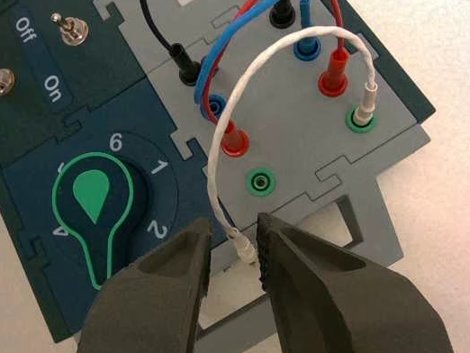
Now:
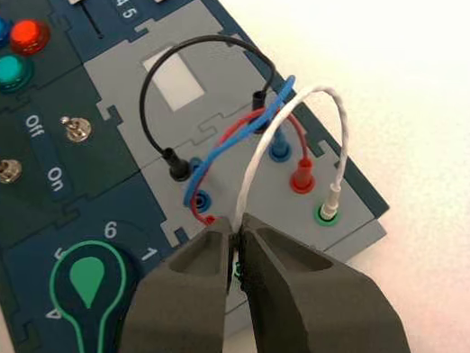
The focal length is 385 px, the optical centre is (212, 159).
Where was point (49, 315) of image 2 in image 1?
[55, 232]
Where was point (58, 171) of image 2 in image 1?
[54, 80]
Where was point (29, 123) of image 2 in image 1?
[19, 27]
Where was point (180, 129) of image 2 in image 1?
[190, 26]
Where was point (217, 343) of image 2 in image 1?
on the gripper
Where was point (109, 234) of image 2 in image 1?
[114, 147]
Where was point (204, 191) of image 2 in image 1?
[219, 96]
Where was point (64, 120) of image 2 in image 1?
[55, 17]
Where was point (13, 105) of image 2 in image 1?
[0, 7]
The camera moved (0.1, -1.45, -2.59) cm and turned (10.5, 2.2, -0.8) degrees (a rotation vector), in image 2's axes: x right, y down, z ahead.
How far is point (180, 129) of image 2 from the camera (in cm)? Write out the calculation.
Same point in image 1: (190, 26)
Lens distortion: small
With the camera's turn undone = (190, 26) rotated by (-10.5, -2.2, 0.8) degrees = (178, 100)
Parallax in y = 100 - 129 = -29 px
Pixels from centre = 100 - 159 = -59 px
Depth = (focal length × move down - pixels from centre × move ahead) / parallax = (385 × (-1.45) - (-59) × (-2.59)) / (-29) = (-558.25 - 152.81) / (-29) = -711.06 / (-29) = 24.5 cm
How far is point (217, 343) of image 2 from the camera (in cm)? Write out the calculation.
Same point in image 1: it moves with the camera, so can't triangulate
Estimated depth ≈ 6.9 cm
